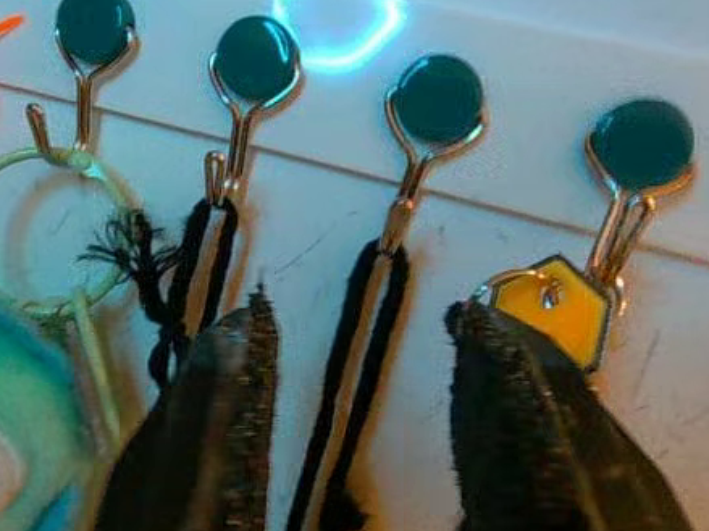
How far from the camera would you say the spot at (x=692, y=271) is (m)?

0.136 m

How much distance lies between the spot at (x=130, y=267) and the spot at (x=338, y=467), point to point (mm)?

66 mm

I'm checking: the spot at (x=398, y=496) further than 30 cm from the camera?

no

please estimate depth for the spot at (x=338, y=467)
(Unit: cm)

14.9 cm

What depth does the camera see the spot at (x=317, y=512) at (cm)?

14.9 cm

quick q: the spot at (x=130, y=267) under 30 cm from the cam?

yes

